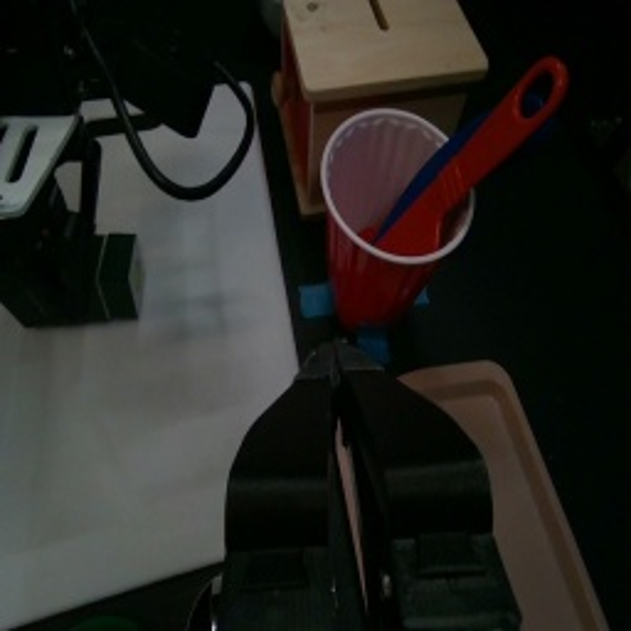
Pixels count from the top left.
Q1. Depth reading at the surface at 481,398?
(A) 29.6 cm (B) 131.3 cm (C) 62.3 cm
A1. A

